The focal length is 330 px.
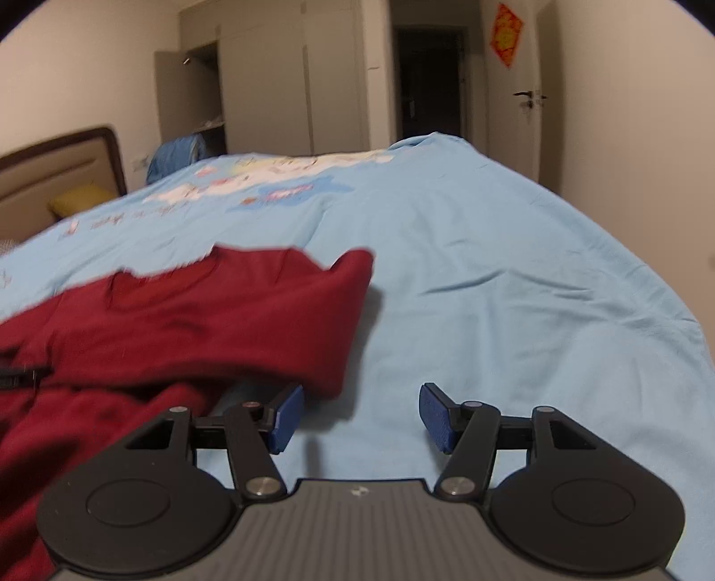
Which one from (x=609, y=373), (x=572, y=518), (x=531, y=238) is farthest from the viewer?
(x=531, y=238)

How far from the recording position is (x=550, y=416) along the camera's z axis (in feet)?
0.263

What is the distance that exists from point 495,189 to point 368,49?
2330 mm

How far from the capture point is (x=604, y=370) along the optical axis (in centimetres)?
16.8

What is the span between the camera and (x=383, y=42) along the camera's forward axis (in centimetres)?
192.1

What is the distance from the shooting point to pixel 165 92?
204.0 centimetres

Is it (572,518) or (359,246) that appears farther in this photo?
(359,246)

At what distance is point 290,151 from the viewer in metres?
2.463

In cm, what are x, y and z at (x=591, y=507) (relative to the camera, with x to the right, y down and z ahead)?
(4.2, 3.6, 4.2)

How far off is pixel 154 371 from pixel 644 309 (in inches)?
14.61

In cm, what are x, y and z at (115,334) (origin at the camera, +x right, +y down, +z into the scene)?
(-21.5, 2.1, 23.2)

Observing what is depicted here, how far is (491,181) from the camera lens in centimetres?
53.9

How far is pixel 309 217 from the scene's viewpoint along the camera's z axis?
46.9 cm

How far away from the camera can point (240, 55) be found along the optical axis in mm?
2042

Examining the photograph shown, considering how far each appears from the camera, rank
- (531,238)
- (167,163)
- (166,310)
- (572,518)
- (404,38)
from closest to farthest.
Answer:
(572,518), (166,310), (531,238), (167,163), (404,38)

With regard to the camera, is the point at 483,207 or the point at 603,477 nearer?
the point at 603,477

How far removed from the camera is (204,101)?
8.353 feet

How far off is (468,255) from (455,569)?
31.5 centimetres

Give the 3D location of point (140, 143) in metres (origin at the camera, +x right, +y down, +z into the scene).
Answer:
(-1.752, -1.334, 1.959)

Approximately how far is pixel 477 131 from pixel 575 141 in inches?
72.13

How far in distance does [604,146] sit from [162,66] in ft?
10.972

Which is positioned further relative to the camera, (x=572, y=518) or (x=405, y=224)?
(x=405, y=224)

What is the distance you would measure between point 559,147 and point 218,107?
3.170 metres
